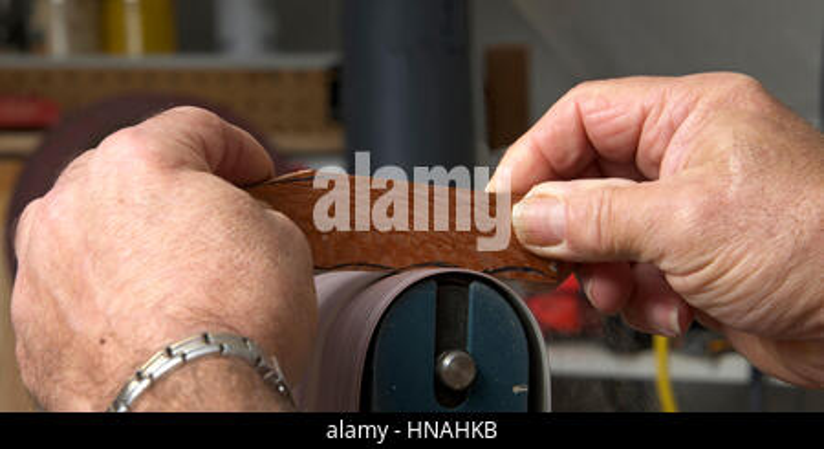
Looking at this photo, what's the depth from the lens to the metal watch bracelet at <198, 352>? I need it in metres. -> I'd say 0.40 m.
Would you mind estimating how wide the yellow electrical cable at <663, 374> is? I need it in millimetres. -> About 8 mm, judging by the image.
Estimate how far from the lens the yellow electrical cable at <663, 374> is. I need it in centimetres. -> Its depth is about 75 cm.
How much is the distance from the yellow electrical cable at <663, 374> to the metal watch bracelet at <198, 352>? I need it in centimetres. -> Around 43 cm, point to point.
